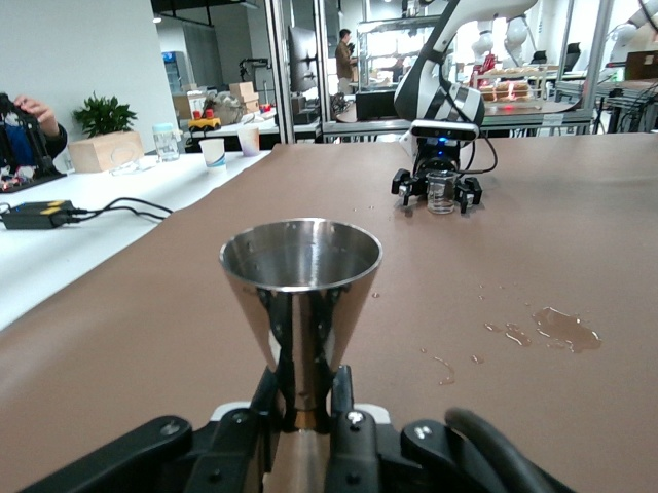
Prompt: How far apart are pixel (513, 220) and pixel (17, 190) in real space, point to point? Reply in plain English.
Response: The distance from pixel (513, 220) to pixel (17, 190) is 124.1 cm.

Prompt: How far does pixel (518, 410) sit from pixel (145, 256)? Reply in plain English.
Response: From pixel (145, 256) to pixel (518, 410) it is 51.3 cm.

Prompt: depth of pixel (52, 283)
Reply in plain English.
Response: Pixel (52, 283) is at a depth of 52.8 cm.

